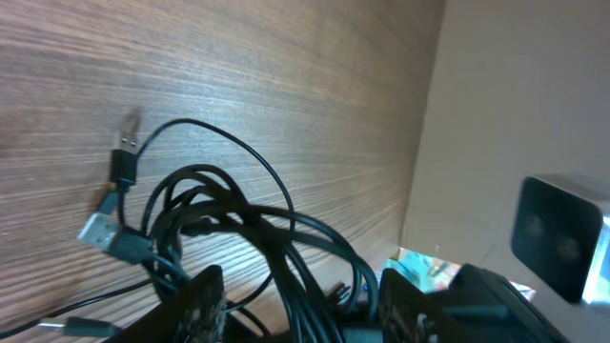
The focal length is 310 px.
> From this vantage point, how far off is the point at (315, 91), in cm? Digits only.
39.5
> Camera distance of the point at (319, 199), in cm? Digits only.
46.1
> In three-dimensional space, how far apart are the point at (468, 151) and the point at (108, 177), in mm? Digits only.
816
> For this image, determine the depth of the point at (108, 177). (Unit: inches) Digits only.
8.3
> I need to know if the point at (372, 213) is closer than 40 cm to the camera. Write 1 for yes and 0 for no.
0
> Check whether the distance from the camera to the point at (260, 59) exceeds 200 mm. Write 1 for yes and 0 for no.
1
